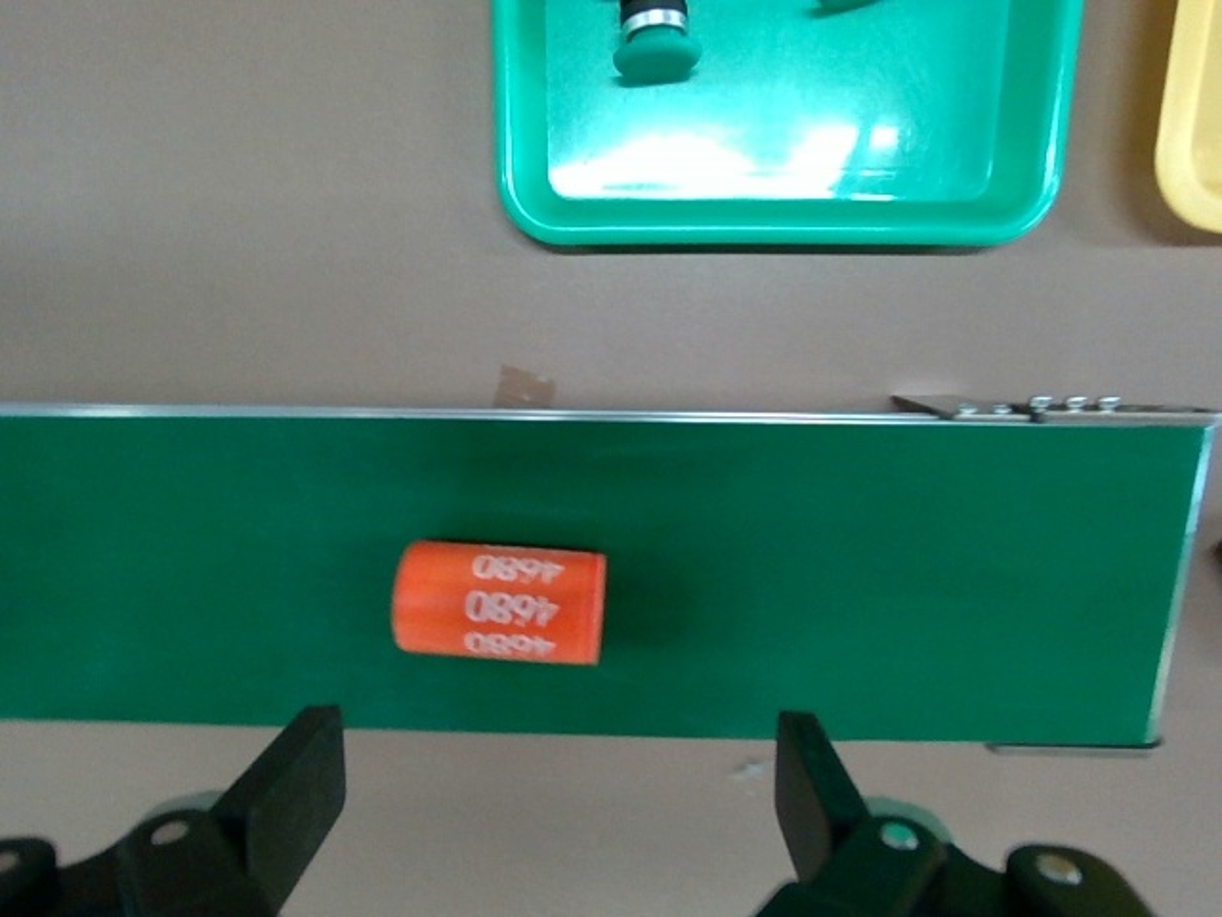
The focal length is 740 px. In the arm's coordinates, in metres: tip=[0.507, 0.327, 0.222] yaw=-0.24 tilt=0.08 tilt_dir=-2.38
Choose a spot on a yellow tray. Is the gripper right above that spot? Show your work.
Yellow tray: at (1190, 128)
Spot straight below the gripper: (603, 531)
Offset right in the picture ≈ 0.254 m
Offset up in the picture ≈ 0.168 m
Picture right, in the arm's axes = (cos(yaw), sin(yaw)) = (cos(-0.24), sin(-0.24)) = (0.971, -0.238)
Picture up, in the arm's axes = (-sin(yaw), cos(yaw)) = (0.238, 0.971)
Move = offset right × picture right + offset up × picture up = 0.254 × (0.971, -0.238) + 0.168 × (0.238, 0.971) = (0.287, 0.103) m
Target = tip + move = (0.507, 0.327) + (0.287, 0.103) = (0.794, 0.430) m
Length of the move = √(0.287² + 0.103²) = 0.305 m
Lined up (within 0.02 m)? 0.305 ≥ 0.02, so no
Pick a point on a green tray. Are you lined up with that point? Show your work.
Green tray: at (892, 123)
Spot straight below the gripper: (603, 531)
Offset right in the picture ≈ 0.135 m
Offset up in the picture ≈ 0.180 m
Picture right, in the arm's axes = (cos(yaw), sin(yaw)) = (cos(-0.24), sin(-0.24)) = (0.971, -0.238)
Picture up, in the arm's axes = (-sin(yaw), cos(yaw)) = (0.238, 0.971)
Move = offset right × picture right + offset up × picture up = 0.135 × (0.971, -0.238) + 0.180 × (0.238, 0.971) = (0.174, 0.143) m
Target = tip + move = (0.507, 0.327) + (0.174, 0.143) = (0.681, 0.470) m
Length of the move = √(0.174² + 0.143²) = 0.225 m
Lined up (within 0.02 m)? 0.225 ≥ 0.02, so no
